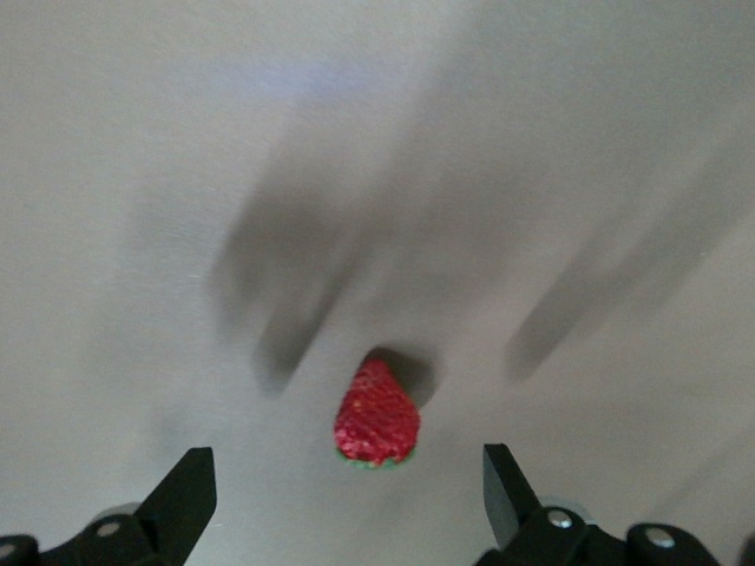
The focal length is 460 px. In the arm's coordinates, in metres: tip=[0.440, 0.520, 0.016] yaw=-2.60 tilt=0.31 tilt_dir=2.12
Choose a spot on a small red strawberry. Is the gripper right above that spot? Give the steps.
Small red strawberry: pixel (375, 427)
Going straight down, the gripper lands at: (352, 419)
Gap right in the image ≈ 0.009 m
Gap up in the image ≈ 0.019 m
Image right, in the arm's axes = (cos(yaw), sin(yaw)) = (cos(-2.60), sin(-2.60)) = (-0.857, -0.516)
Image up, in the arm's axes = (-sin(yaw), cos(yaw)) = (0.516, -0.857)
Move = gap right × image right + gap up × image up = 0.009 × (-0.857, -0.516) + 0.019 × (0.516, -0.857) = (0.002, -0.021) m
Goal = tip + move = (0.440, 0.520) + (0.002, -0.021) = (0.442, 0.499) m
Distance to move = √(0.002² + (-0.021)²) = 0.021 m
Lined up (within 0.02 m)? 0.021 ≥ 0.02, so no
